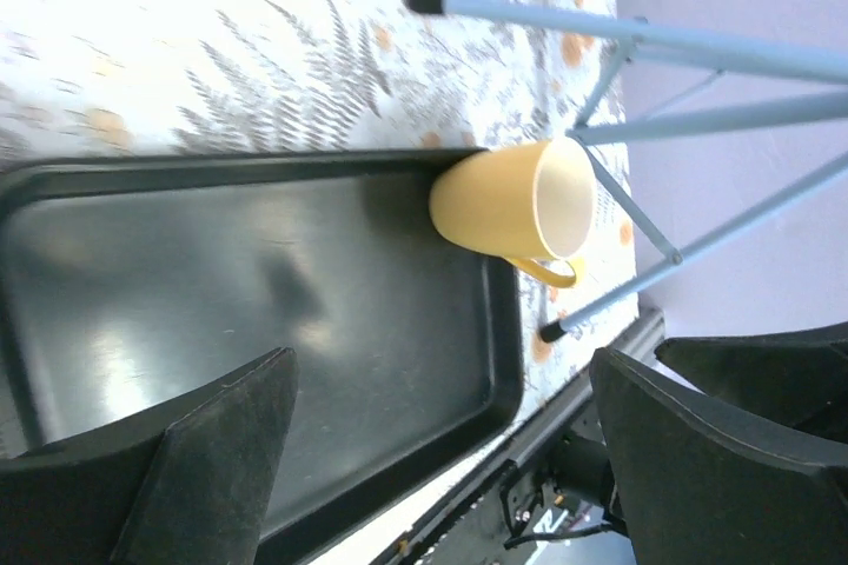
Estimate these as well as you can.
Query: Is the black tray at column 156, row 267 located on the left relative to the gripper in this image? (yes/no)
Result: yes
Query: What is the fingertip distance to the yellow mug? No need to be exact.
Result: about 0.19 meters
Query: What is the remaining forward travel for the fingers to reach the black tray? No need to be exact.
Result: about 0.09 meters
